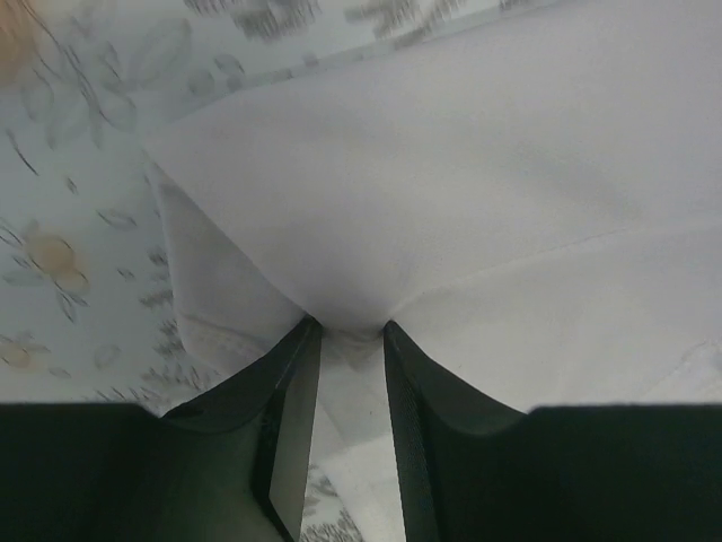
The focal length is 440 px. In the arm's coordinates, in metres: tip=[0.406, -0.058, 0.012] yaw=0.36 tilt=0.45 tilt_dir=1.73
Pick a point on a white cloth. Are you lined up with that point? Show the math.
White cloth: at (502, 189)
Where the gripper would land: (348, 328)
Gap right in the picture ~ 0.044 m
Gap up in the picture ~ 0.049 m
Picture right, in the arm's axes = (cos(yaw), sin(yaw)) = (cos(0.36), sin(0.36)) = (0.936, 0.352)
Picture up, in the arm's axes = (-sin(yaw), cos(yaw)) = (-0.352, 0.936)
Move = gap right * picture right + gap up * picture up = 0.044 * (0.936, 0.352) + 0.049 * (-0.352, 0.936) = (0.024, 0.061) m
Target = tip + move = (0.406, -0.058) + (0.024, 0.061) = (0.430, 0.003) m
Distance to move = sqrt(0.024**2 + 0.061**2) = 0.066 m
Lined up (within 0.02 m)? 0.066 >= 0.02, so no
